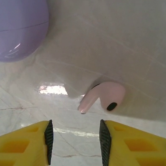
Work out how far left or right the loose pink earbud near column 104, row 96 is from the claw. Give it in cm. Answer in JSON. Use signs: + is left.
=> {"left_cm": -1.5}
What's the camera's distance to the loose pink earbud near column 104, row 96? Give it in cm. Answer in JSON.
=> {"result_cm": 8.6}
How much should the hand move up or down, in its own frame, to line up with the loose pink earbud near column 104, row 96? Give it in cm. Answer in JSON. Count up as positive.
=> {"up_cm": 2.1}
